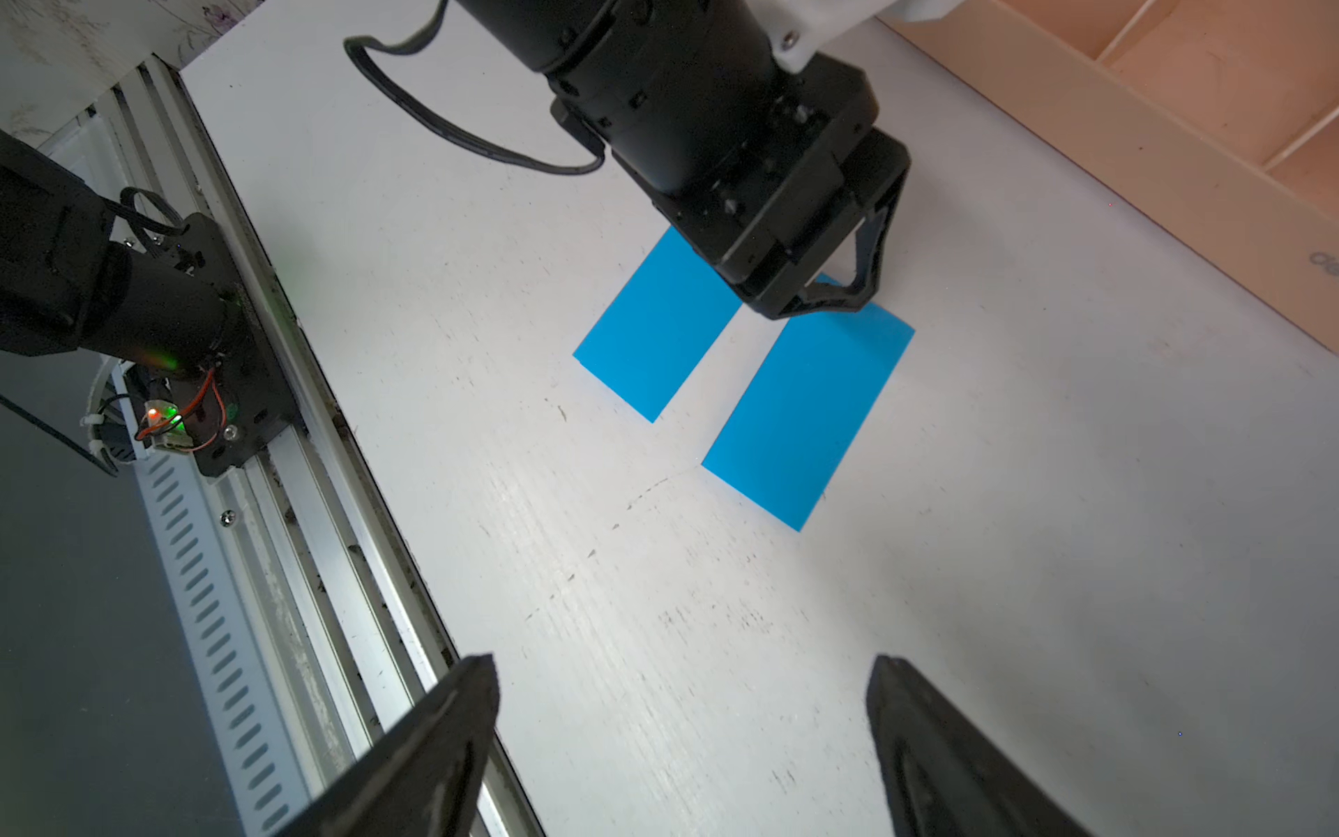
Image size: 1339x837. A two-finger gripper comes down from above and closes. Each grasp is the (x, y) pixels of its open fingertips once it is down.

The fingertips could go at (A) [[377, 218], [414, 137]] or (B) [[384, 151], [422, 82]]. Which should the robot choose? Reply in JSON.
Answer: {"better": "B", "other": "finger_hits_object"}

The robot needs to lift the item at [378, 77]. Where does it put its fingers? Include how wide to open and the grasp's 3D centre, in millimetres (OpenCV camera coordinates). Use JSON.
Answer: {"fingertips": [[384, 154], [451, 1]], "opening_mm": 83, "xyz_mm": [-120, -150, 221]}

